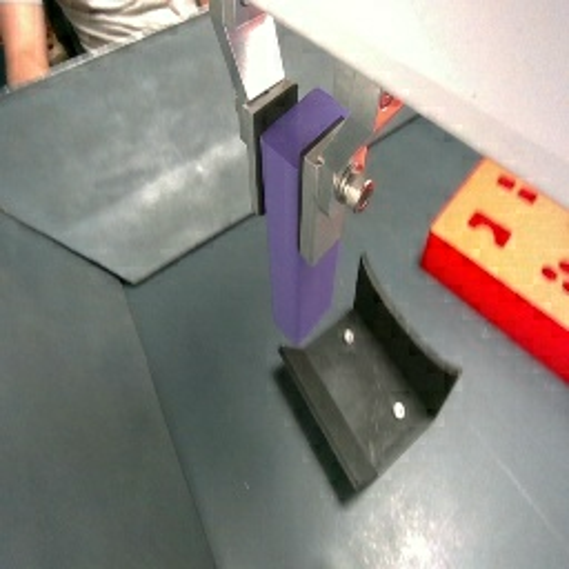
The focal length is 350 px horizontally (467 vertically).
the spot at [76, 290] z-depth = 375 mm
the spot at [250, 410] range from camera = 351 mm
the spot at [136, 518] camera range = 267 mm
